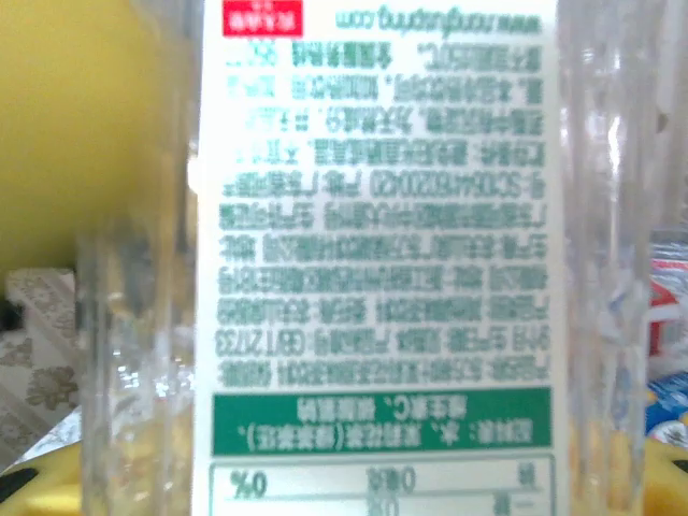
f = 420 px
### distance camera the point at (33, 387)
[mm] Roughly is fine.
613

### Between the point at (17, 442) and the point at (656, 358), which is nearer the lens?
point at (656, 358)

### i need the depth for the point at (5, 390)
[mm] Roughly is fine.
588

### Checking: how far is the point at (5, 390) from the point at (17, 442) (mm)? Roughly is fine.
81

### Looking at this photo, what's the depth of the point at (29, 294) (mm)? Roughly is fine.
598

